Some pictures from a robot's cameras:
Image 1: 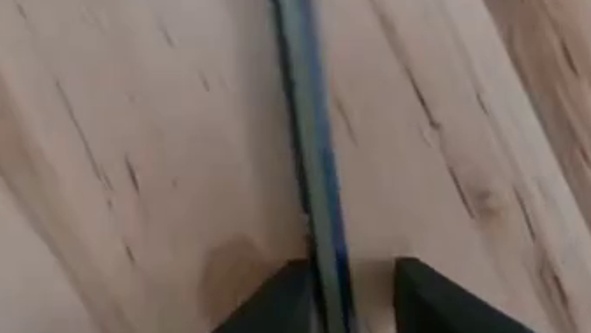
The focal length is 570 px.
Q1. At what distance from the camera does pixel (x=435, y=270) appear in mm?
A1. 100 millimeters

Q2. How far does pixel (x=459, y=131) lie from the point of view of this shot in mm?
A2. 103 millimeters

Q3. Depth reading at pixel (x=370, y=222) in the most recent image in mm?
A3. 104 millimeters

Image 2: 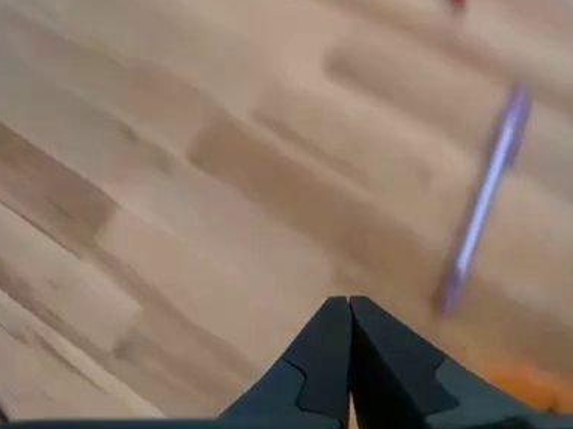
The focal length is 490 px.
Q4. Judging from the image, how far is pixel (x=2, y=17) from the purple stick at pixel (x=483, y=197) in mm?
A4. 354 millimeters

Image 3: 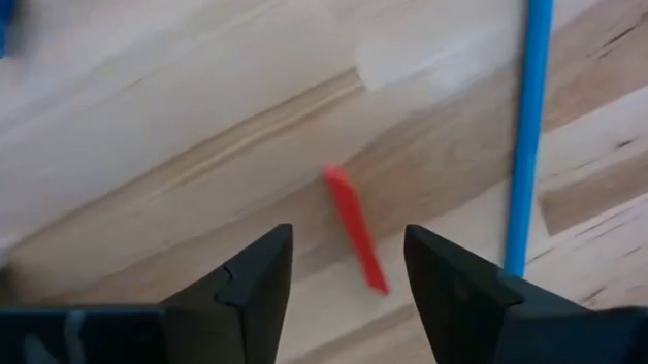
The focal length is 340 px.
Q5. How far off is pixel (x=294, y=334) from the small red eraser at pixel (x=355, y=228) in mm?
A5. 51 millimeters

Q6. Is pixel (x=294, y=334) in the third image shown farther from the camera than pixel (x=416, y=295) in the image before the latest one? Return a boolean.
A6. false

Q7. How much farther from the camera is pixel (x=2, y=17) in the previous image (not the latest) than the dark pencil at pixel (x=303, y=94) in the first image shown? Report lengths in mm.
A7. 261 millimeters

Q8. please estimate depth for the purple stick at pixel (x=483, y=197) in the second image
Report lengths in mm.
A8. 273 millimeters

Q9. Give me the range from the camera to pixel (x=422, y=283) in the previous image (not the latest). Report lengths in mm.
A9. 270 millimeters

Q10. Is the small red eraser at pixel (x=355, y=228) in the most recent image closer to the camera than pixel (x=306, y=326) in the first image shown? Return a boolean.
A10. false

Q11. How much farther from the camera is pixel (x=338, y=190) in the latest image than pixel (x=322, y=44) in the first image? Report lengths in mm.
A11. 22 millimeters

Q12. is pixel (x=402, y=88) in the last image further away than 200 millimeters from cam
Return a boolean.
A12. false

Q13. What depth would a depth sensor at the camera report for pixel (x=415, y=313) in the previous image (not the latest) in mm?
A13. 267 millimeters

